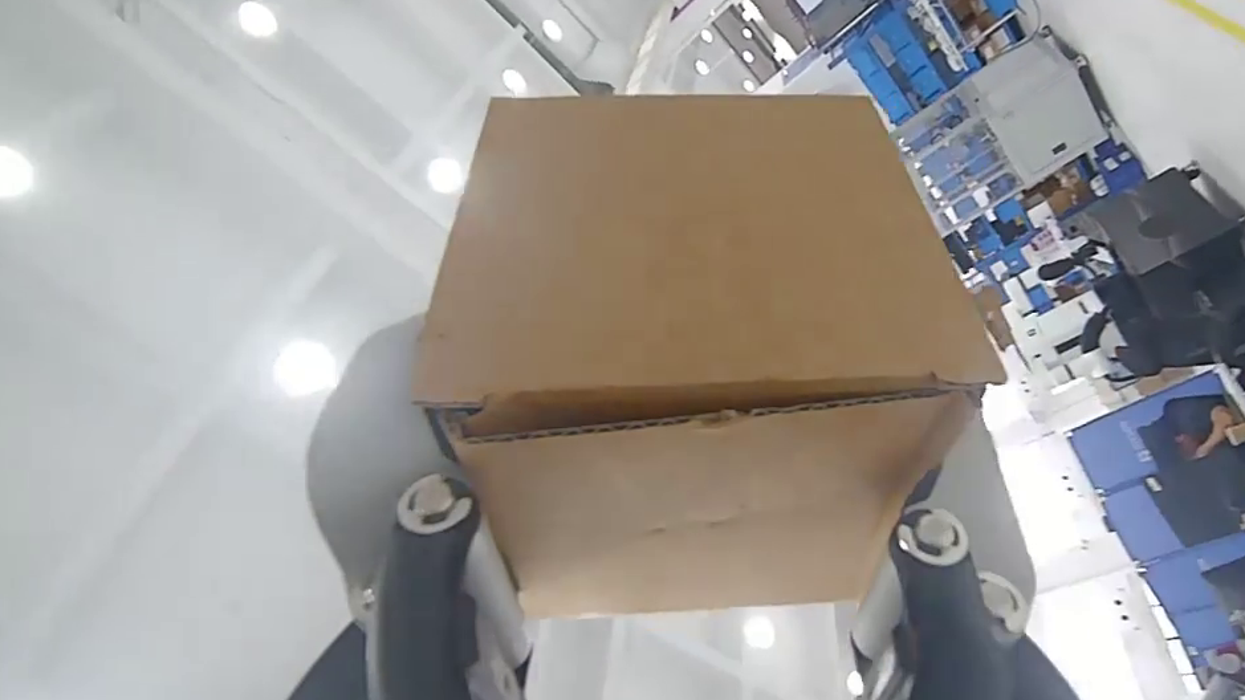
1. To grasp the carton, what opening width is needed (centimetres)?
8.2
2. What depth does the camera see the carton at (centimetres)?
9.0
